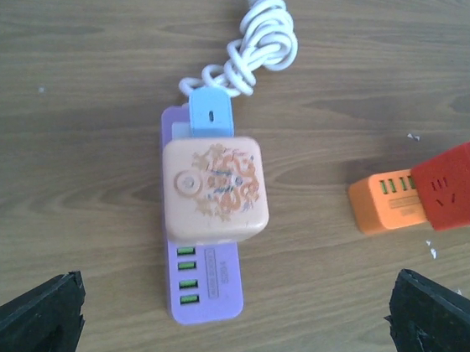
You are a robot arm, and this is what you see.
After a horizontal flip (left swapped with right), which half of the image would the plug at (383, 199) be in, left or right? left
Sweeping your eyes left to right across the picture, which one do you see second, the plug or the light-blue block at (211, 108)? the plug
Picture a shutter sliding down over the image from the top. Which gets covered first: the plug or the light-blue block at (211, 108)? the light-blue block
